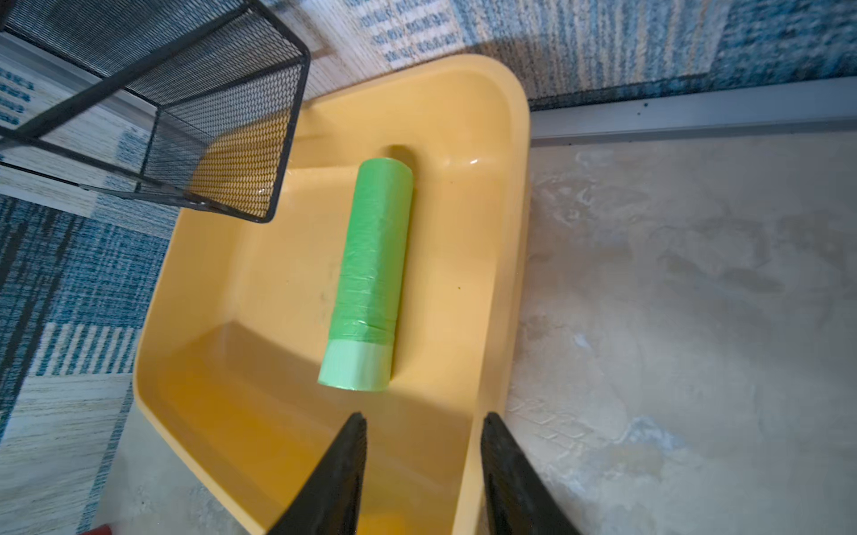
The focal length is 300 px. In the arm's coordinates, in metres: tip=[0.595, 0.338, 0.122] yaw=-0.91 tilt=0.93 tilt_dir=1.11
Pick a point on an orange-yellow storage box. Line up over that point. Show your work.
Orange-yellow storage box: pixel (259, 370)
Going straight down, the gripper lands at: (509, 411)
Gap right in the image ≈ -0.249 m
Gap up in the image ≈ 0.023 m
Image right, in the arm's axes = (cos(yaw), sin(yaw)) = (cos(-0.91), sin(-0.91)) = (0.614, -0.790)
Image up, in the arm's axes = (-sin(yaw), cos(yaw)) = (0.790, 0.614)
Move = gap right × image right + gap up × image up = -0.249 × (0.614, -0.790) + 0.023 × (0.790, 0.614) = (-0.135, 0.211) m
New position = tip + move = (0.595, 0.338) + (-0.135, 0.211) = (0.460, 0.549) m
Distance to move = √((-0.135)² + 0.211²) = 0.250 m
Already lined up (within 0.02 m)? 0.250 ≥ 0.02, so no
